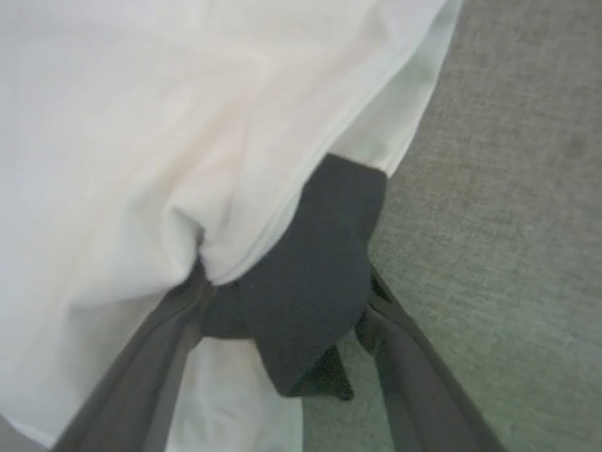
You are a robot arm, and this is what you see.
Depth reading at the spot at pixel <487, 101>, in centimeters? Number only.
7.7
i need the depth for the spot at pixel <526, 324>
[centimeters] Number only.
7.6
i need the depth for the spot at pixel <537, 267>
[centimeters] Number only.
7.6
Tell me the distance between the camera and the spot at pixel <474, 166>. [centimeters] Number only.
7.7
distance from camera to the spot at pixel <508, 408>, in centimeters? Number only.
7.8
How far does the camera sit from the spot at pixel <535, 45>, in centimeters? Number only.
7.5
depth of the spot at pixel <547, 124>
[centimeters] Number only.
7.4
